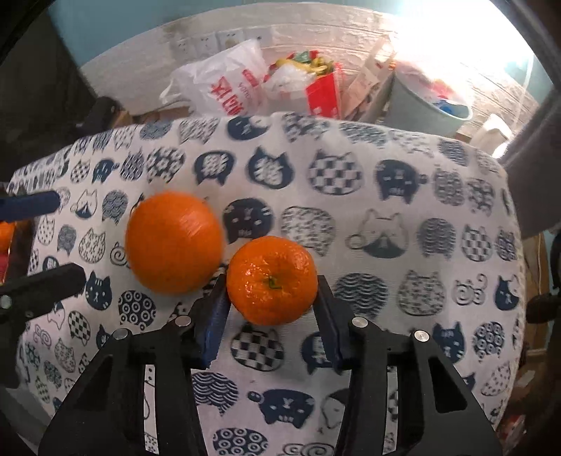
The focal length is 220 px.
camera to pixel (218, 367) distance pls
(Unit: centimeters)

It's 13.0 cm away.

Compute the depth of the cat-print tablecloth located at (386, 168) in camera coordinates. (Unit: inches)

That's 5.7 in.

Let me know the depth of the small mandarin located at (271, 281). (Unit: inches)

3.6 in, roughly.

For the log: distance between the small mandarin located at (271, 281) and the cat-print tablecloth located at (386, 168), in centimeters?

About 12.4 cm apart.

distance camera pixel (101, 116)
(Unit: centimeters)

60.7 cm or so.

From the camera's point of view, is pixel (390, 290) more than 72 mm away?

Yes

